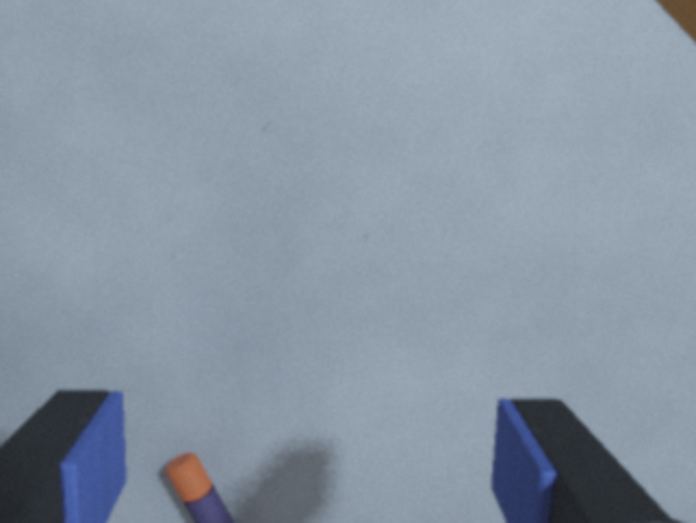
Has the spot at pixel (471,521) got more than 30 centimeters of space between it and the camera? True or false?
false

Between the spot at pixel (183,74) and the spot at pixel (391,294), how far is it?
7.1 centimeters

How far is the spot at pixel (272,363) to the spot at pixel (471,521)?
7.1 centimeters

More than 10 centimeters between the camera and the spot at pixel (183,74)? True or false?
true

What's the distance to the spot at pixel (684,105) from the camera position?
21.1 centimeters

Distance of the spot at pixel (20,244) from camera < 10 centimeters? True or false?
false

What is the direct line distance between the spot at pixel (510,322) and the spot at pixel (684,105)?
6.5 centimeters

